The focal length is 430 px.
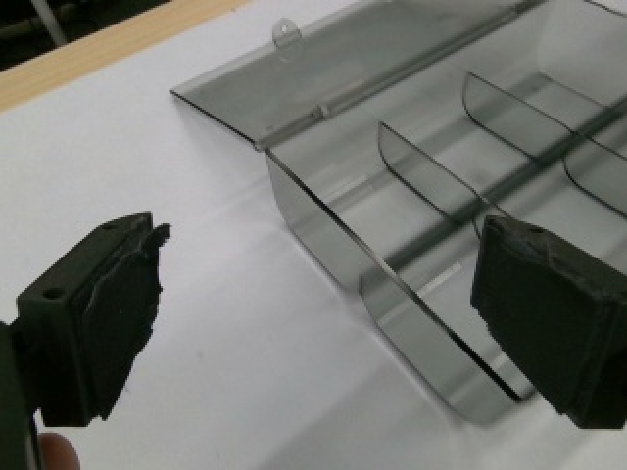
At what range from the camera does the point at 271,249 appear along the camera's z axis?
0.637 ft

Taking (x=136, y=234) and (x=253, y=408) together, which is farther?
(x=253, y=408)

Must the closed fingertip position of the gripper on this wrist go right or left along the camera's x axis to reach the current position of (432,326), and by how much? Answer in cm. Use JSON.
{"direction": "right", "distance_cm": 3.1}

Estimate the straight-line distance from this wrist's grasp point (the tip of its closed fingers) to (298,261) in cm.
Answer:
7.8

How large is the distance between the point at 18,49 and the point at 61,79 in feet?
5.142

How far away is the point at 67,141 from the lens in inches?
9.70

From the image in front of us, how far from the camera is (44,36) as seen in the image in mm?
1516

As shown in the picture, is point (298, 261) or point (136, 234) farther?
point (298, 261)

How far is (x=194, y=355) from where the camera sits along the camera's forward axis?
16.6cm

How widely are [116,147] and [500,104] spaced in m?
0.209

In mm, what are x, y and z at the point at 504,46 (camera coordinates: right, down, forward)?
(100, -99, 228)

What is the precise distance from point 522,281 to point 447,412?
8.3 centimetres

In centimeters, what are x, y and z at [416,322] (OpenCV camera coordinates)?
(3.1, 2.7, 13.2)

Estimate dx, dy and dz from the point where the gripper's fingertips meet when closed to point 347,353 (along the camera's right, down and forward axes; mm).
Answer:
(10, 39, 52)

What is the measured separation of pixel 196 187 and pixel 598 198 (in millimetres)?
192

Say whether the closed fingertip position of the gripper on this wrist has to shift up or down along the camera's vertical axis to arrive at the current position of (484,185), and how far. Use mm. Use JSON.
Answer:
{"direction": "up", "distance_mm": 30}

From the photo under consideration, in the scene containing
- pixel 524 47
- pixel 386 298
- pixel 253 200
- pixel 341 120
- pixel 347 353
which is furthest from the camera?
pixel 524 47

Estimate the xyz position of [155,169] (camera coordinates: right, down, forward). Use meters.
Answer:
(-0.087, -0.036, 0.229)

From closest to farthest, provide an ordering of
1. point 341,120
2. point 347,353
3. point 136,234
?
point 136,234, point 347,353, point 341,120

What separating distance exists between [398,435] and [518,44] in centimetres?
20.8

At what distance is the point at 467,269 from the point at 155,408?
0.448ft

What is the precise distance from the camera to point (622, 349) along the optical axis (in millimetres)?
71

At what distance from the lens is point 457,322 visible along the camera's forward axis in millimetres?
169

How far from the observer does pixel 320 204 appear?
15.1 centimetres

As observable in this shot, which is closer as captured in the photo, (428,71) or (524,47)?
(428,71)

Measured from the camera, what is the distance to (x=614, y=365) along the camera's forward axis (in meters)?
0.072

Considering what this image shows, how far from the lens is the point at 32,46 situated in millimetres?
1495
